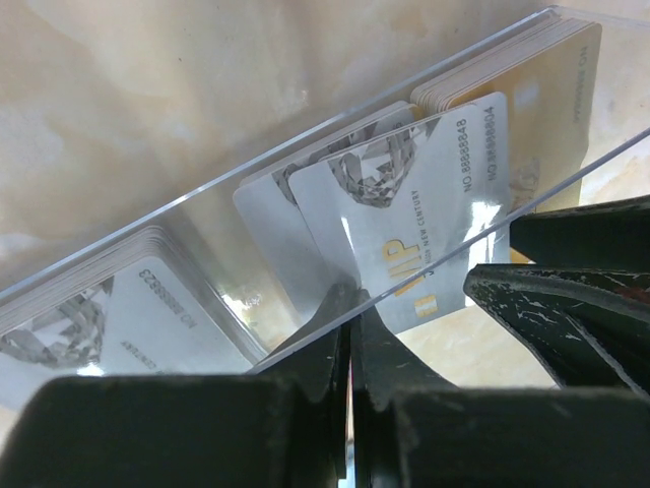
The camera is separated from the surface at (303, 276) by 13.9 centimeters.
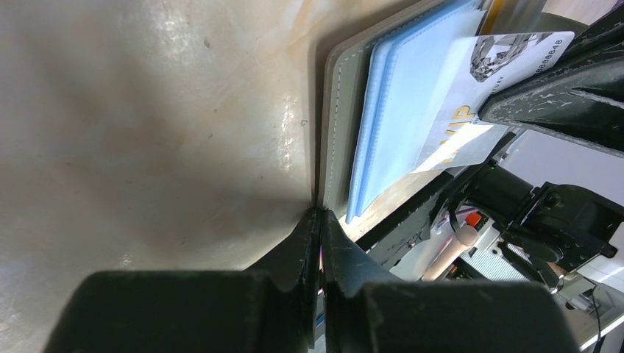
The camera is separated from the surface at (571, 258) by 33.8 centimeters.
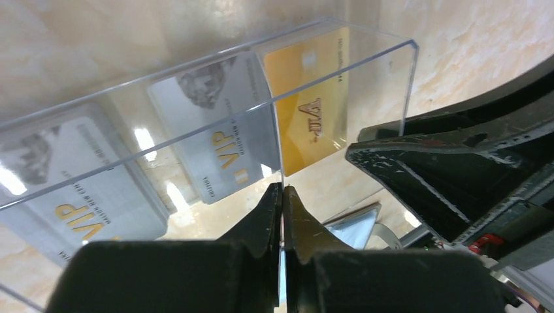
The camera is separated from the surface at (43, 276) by 16.4 centimeters.
